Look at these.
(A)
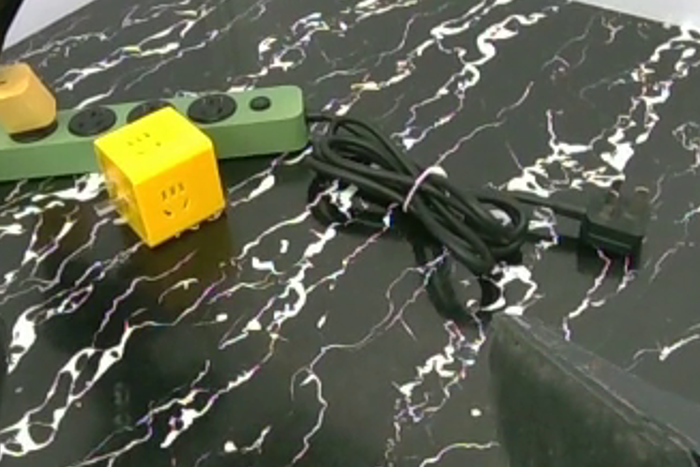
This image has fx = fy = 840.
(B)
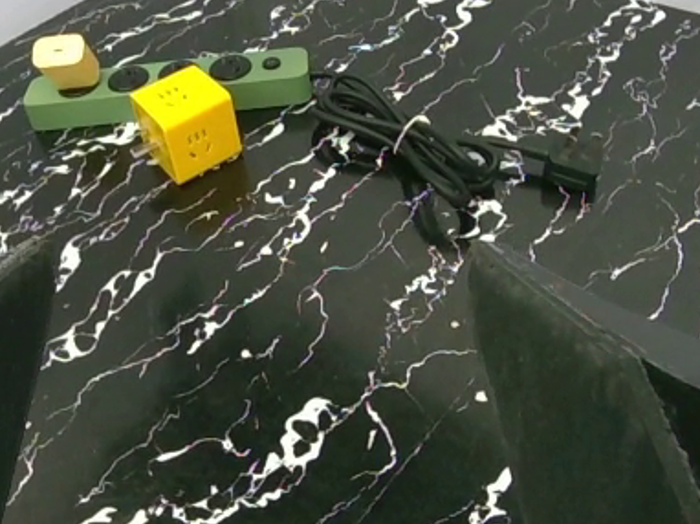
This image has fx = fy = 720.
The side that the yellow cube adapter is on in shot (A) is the left.
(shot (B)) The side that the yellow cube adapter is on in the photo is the left.
